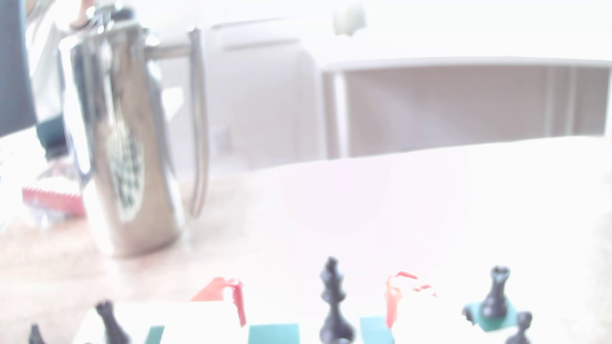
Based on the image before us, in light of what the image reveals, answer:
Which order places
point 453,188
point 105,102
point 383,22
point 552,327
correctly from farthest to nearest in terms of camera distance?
1. point 383,22
2. point 453,188
3. point 105,102
4. point 552,327

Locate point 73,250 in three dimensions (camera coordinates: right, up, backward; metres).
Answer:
(-0.243, -0.078, -0.433)

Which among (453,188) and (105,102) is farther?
(453,188)

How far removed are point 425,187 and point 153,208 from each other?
0.29 m

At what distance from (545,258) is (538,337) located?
0.11 meters

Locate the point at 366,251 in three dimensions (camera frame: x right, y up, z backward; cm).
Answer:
(5.0, -6.7, -39.7)

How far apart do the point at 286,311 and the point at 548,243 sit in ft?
0.77

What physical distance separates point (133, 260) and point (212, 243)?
0.261ft

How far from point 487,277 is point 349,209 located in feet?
0.56

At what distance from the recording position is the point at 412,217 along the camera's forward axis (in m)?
0.45

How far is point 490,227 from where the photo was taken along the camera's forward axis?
0.41 meters

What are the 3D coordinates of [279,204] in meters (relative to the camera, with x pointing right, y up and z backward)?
(-0.028, -0.033, -0.498)

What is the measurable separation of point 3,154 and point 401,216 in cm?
89.5

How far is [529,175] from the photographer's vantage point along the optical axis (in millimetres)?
517

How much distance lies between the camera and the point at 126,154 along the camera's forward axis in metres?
0.38

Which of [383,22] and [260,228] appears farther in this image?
[383,22]

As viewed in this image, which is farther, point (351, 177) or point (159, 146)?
point (351, 177)

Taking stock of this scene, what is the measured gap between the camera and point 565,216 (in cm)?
41.4

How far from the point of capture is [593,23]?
2.07 metres

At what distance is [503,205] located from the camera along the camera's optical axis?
1.475 feet

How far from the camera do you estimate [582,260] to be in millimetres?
341

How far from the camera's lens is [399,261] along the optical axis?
1.238ft

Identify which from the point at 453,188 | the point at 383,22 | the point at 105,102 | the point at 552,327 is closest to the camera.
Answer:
the point at 552,327
